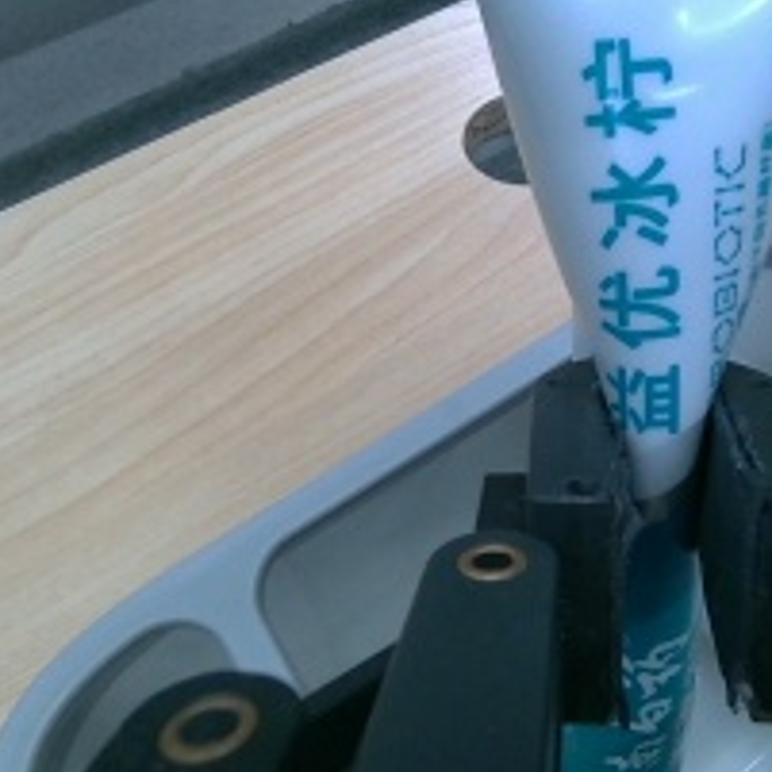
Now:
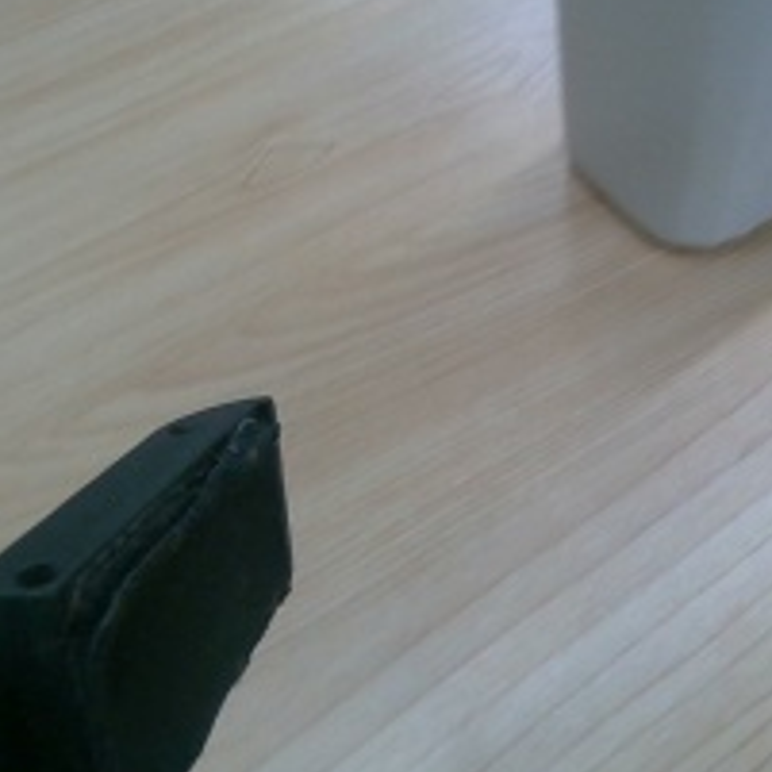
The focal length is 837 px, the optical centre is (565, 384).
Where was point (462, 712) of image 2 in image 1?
out of view
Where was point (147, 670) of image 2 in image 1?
on the gripper
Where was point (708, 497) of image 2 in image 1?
out of view
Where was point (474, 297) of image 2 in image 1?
out of view
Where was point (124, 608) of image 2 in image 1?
on the gripper
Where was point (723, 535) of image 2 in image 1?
out of view
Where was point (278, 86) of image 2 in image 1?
out of view
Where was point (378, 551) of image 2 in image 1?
out of view
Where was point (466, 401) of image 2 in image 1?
out of view
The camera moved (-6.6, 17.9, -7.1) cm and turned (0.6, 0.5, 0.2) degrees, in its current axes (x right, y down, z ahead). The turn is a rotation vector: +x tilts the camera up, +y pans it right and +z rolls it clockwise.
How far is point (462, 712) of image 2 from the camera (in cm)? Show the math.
Match in image 1: out of view, so can't triangulate
Depth ≈ 18.0 cm
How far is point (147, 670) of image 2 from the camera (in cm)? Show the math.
Match in image 1: it moves with the camera, so can't triangulate
Depth ≈ 6.7 cm
